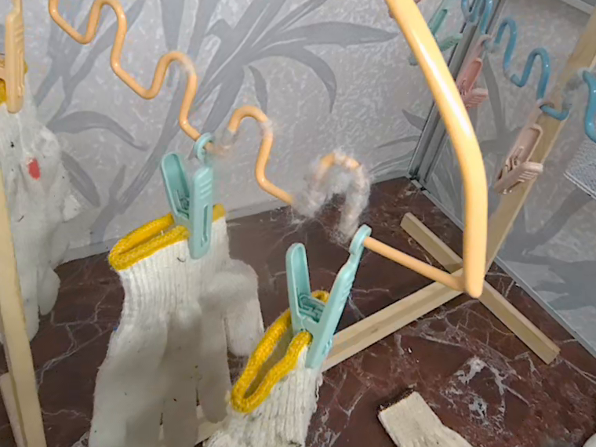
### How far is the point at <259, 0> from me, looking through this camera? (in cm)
62.9 cm

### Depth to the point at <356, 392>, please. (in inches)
24.8 in

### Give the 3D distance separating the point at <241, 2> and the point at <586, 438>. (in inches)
24.9 in

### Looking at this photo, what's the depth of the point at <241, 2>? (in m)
0.618 m

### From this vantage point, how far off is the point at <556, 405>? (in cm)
68.8 cm

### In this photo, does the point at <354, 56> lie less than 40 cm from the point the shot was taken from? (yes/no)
no

